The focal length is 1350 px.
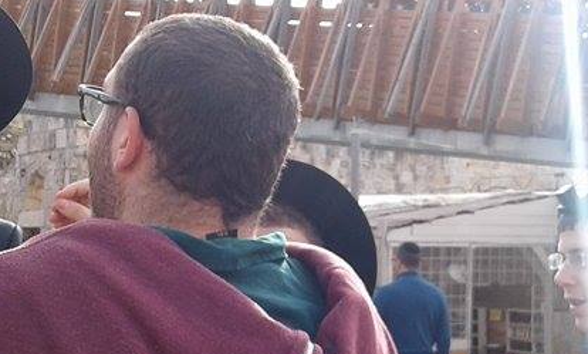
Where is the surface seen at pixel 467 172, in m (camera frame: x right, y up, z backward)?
(4.23, 0.10, -32.69)

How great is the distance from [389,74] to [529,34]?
76.3 inches

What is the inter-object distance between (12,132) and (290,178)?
87.3ft

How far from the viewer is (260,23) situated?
60.1ft

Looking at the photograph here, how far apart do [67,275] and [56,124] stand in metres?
28.0

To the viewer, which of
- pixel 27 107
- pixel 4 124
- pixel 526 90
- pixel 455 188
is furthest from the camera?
pixel 455 188

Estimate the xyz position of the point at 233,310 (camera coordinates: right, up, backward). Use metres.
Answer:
(-0.07, -0.16, -1.63)

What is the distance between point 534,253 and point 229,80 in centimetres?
2273

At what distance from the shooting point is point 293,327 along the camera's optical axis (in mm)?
1765

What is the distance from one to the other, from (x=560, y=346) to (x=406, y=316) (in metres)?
13.7

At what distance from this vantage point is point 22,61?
9.71 ft

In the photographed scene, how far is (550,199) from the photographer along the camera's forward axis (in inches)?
874

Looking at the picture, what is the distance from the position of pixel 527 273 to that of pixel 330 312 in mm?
23282

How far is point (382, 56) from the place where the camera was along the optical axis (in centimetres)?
1720

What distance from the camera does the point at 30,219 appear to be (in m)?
28.1

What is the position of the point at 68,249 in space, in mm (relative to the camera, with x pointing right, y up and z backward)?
(-267, -86, -1600)

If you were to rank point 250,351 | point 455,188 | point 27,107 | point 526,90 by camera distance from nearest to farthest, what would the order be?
point 250,351, point 526,90, point 27,107, point 455,188

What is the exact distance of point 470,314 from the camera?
74.1ft

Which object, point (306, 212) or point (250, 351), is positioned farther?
point (306, 212)

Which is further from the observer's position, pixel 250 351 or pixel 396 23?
pixel 396 23

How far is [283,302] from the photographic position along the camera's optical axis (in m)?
1.78

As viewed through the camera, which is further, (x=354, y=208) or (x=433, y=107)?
(x=433, y=107)

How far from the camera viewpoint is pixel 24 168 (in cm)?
2918
